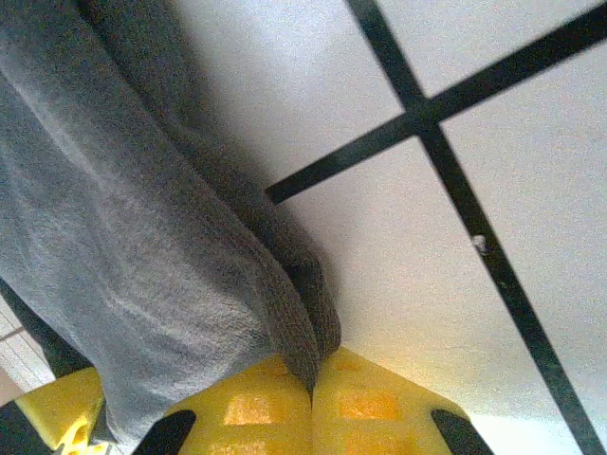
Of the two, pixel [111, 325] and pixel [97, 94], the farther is pixel [111, 325].
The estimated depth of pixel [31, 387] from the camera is 48.8 centimetres.
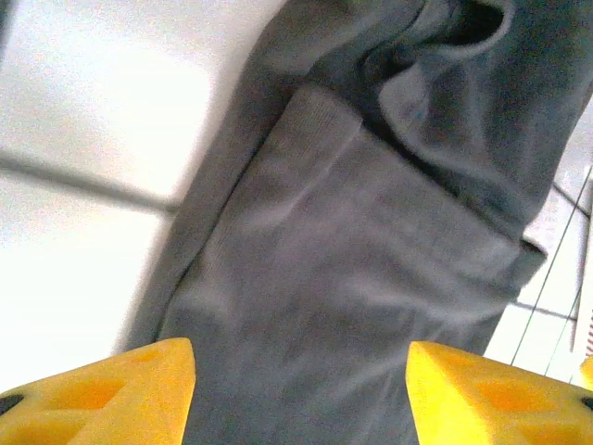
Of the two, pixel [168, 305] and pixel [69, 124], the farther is pixel [168, 305].
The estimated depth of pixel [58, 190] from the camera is 10.8 centimetres.
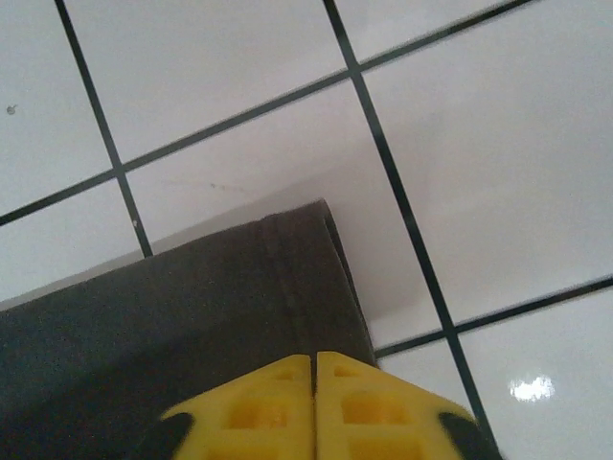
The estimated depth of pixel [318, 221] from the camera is 13.2 centimetres.
